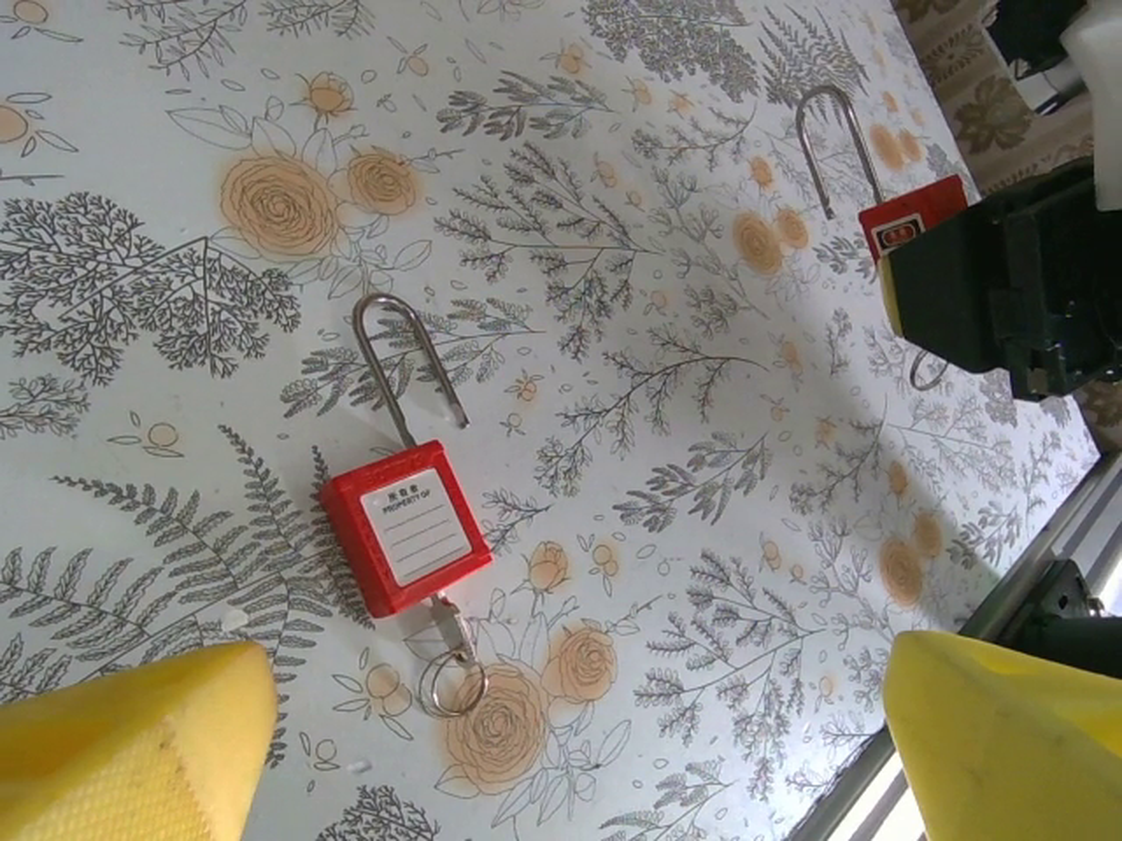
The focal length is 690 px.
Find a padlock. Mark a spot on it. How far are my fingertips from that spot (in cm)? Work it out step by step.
Where the fingertips would meet: pixel (580, 671), depth ≈ 9.4 cm
Padlock: pixel (398, 512), depth ≈ 21.3 cm
Ahead = object depth − fingertip depth = 21.3 − 9.4 = 11.9 cm
Right of the fingertips ≈ -5.4 cm
Down from the fingertips ≈ -0.6 cm
Distance = √(ahead² + right² + down²) = √(11.9² + (-5.4)² + (-0.6)²) = 13.1 cm
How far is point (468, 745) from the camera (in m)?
0.22
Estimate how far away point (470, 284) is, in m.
0.27
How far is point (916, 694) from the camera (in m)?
0.09
